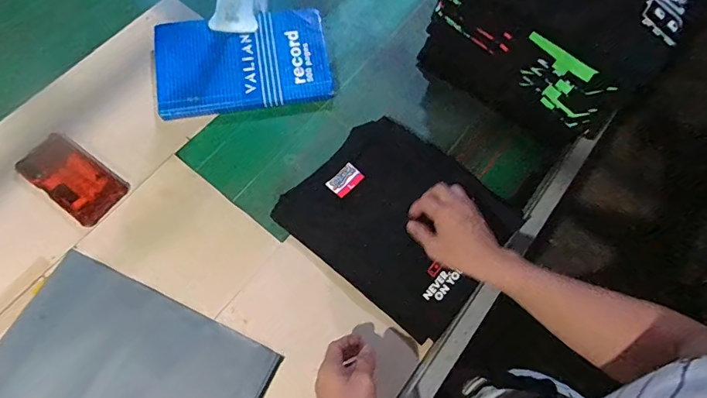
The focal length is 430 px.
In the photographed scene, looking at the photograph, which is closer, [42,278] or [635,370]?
[635,370]

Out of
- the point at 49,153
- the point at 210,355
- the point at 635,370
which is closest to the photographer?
the point at 635,370

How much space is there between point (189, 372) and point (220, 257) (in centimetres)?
15.6

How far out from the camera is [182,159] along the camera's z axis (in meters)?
0.672

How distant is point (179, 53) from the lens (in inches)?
28.40

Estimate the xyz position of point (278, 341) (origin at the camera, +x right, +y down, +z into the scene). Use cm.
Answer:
(-10.2, 19.3, 58.3)

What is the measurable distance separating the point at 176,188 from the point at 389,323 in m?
0.374

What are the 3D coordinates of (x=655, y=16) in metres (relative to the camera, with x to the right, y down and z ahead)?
(0.378, -0.228, 0.540)

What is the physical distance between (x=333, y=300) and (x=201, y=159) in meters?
0.299

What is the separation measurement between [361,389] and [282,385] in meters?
0.153

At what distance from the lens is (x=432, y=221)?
560 millimetres

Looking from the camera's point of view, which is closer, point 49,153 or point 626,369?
point 626,369

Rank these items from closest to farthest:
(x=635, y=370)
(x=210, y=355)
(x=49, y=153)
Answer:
(x=635, y=370) < (x=210, y=355) < (x=49, y=153)

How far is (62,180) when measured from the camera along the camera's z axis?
0.651 meters

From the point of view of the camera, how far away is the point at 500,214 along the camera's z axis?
2.080 ft

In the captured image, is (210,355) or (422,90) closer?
(210,355)

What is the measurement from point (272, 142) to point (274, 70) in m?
0.127

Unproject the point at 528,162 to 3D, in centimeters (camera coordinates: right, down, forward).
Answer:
(27.9, -5.7, 68.7)

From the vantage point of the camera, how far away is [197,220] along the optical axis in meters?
0.641

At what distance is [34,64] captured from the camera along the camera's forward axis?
0.760 metres

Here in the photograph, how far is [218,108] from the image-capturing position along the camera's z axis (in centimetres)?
70.3

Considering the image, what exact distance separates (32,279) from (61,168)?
16.8 cm

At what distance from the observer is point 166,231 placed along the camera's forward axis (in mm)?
632
